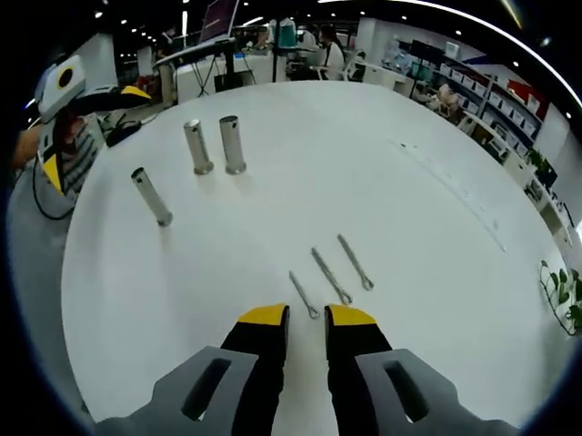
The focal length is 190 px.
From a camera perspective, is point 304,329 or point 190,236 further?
point 190,236

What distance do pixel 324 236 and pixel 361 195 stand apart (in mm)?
71

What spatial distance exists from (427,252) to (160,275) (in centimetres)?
24.5

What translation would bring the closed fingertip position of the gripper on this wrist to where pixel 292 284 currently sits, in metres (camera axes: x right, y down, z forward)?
(-0.010, -0.016, 0.010)

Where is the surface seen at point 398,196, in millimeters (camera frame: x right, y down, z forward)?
(115, -30, 204)

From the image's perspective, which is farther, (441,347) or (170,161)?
(170,161)

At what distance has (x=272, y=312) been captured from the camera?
9.6cm

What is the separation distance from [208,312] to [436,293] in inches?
7.43

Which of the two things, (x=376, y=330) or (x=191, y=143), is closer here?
(x=376, y=330)

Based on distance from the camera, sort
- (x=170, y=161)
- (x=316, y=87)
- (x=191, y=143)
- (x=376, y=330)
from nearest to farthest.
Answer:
(x=376, y=330) < (x=191, y=143) < (x=170, y=161) < (x=316, y=87)

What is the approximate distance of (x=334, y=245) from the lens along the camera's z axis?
15.8 centimetres

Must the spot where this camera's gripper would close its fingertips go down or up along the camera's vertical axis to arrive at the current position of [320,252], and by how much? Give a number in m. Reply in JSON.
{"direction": "up", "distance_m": 0.037}

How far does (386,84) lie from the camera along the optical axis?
240.3cm

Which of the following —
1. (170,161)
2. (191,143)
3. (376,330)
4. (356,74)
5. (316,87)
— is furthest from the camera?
(356,74)

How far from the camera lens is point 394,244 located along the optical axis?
16.3cm

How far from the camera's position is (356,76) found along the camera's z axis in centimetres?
259.3

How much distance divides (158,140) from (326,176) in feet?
1.024

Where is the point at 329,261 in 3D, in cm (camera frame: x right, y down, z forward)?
(2.3, 3.1, 14.9)

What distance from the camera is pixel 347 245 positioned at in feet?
0.512

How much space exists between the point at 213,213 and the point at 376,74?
3.520 m

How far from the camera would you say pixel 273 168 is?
0.215 meters

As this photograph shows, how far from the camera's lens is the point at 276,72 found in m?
1.567

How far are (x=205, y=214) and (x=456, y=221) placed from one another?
29.3 cm

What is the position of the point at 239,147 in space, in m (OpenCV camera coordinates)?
(-0.065, -0.078, 0.186)

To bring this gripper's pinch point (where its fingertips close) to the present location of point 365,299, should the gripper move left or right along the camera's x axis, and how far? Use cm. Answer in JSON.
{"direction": "right", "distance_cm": 4.4}

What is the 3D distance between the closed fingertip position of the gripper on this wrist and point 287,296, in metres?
0.016

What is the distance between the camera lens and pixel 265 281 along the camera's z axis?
135 mm
